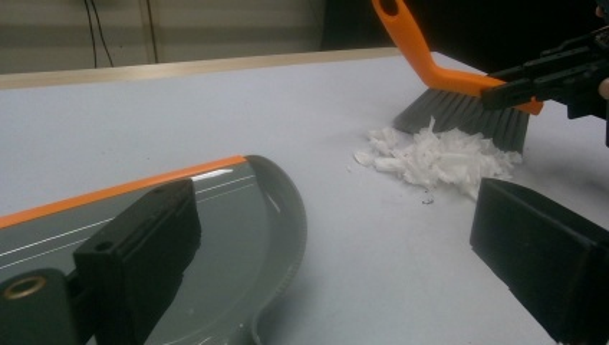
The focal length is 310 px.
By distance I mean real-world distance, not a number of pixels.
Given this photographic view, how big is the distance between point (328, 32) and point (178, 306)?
5.639ft

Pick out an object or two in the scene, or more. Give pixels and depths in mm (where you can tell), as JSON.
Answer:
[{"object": "dustpan", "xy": [237, 216], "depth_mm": 219}, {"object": "scraps", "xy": [438, 157], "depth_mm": 308}, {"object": "brush bristles", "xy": [467, 114]}]

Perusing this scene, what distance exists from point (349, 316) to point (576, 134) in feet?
1.494

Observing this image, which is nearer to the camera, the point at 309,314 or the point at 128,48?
the point at 309,314

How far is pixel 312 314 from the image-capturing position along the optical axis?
0.565 ft

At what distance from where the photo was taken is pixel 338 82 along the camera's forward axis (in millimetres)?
448

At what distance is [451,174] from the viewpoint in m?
0.285

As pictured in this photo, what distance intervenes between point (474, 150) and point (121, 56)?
139.5 centimetres

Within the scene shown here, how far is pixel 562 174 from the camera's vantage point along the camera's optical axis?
0.336m

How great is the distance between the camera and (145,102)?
12.85 inches

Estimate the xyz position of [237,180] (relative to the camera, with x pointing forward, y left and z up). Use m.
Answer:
(0.244, 0.052, -0.006)

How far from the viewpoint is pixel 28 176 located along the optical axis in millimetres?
223

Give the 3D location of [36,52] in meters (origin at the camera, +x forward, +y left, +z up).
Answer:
(1.092, 0.946, 0.424)

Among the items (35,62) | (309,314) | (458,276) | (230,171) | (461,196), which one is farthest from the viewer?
(35,62)

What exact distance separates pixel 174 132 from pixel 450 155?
265 mm

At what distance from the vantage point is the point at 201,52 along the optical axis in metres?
1.474

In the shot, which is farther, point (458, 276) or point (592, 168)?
point (592, 168)

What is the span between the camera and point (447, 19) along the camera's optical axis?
99.5 centimetres
